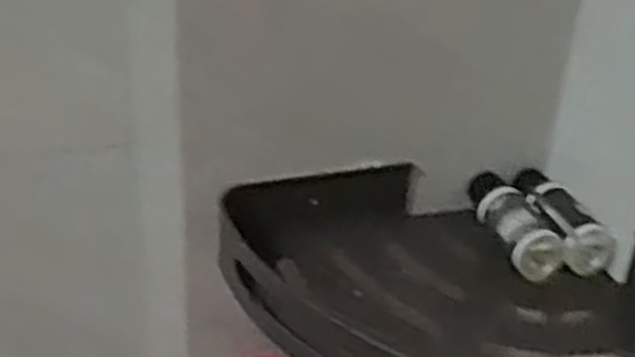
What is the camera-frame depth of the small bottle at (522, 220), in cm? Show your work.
Edges: (474, 177), (555, 273)
Real size parallel to the image plane ≈ 7.2 cm
Apparent size = √((555 − 474)² + (273 − 177)²) = 126 px
Focal length ≈ 900 px
Distance = focal length × real size ÷ apparent size = 900 × 7.2 ÷ 126 = 51.4 cm
